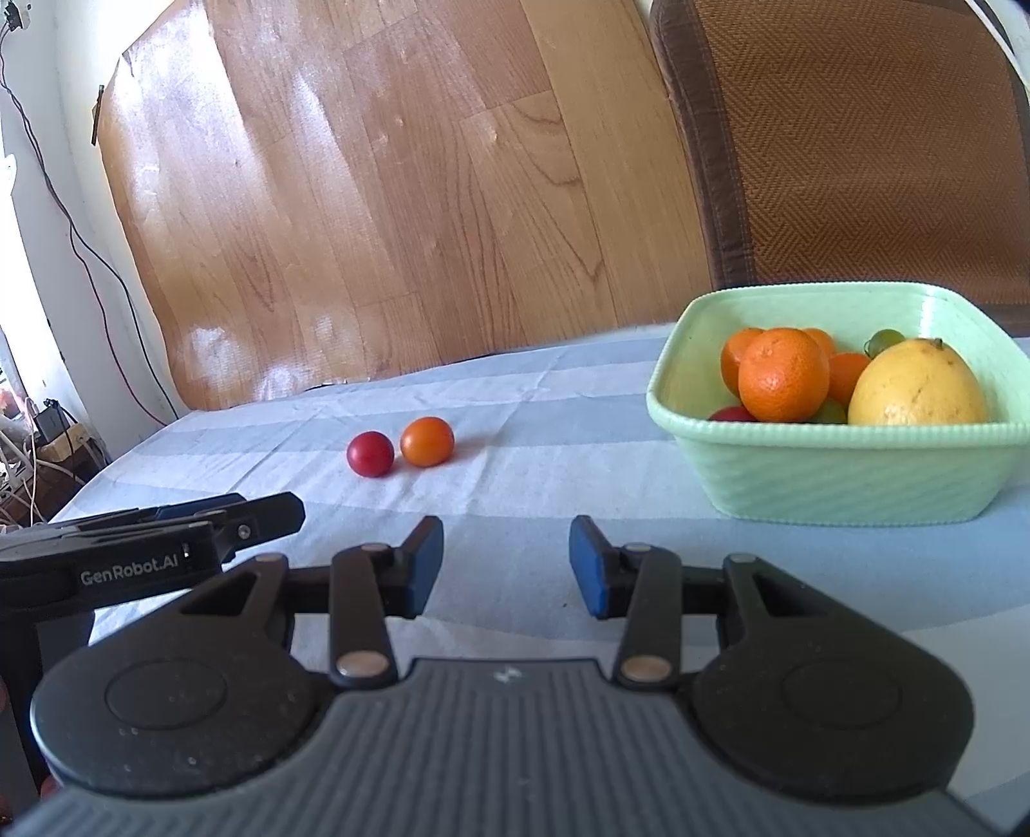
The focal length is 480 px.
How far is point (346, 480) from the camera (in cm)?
29.4
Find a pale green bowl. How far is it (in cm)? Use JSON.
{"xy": [831, 475], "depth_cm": 12.9}
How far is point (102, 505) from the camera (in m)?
0.387
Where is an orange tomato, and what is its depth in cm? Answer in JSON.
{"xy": [427, 440], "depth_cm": 27.3}
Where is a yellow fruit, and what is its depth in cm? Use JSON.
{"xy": [902, 387], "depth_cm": 12.2}
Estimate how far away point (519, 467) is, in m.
0.254
